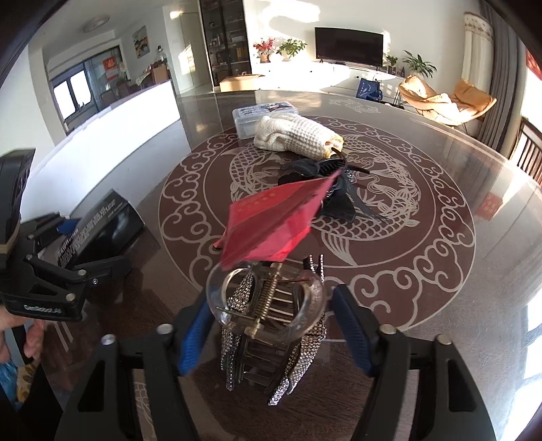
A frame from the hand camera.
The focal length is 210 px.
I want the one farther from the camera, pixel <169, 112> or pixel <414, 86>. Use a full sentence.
In terms of distance to the camera, between pixel <169, 112> and pixel <414, 86> the larger belongs to pixel <414, 86>.
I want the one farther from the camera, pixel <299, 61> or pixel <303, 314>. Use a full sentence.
In terms of distance to the camera, between pixel <299, 61> and pixel <303, 314> the larger belongs to pixel <299, 61>.
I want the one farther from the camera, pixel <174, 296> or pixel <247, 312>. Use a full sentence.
In terms of distance to the camera, between pixel <174, 296> and pixel <247, 312> the larger belongs to pixel <174, 296>.
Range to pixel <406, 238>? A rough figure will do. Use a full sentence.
The distance between the lens and pixel <406, 238> is 14 centimeters.
